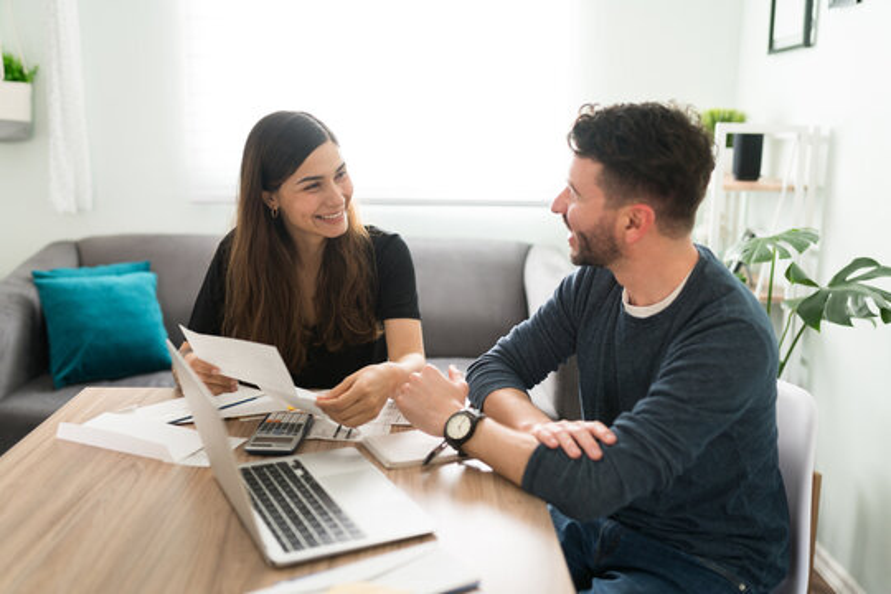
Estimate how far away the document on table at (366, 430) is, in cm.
126.8
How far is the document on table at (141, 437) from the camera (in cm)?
123.0
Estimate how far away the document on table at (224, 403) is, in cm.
138.6
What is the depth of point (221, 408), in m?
1.35
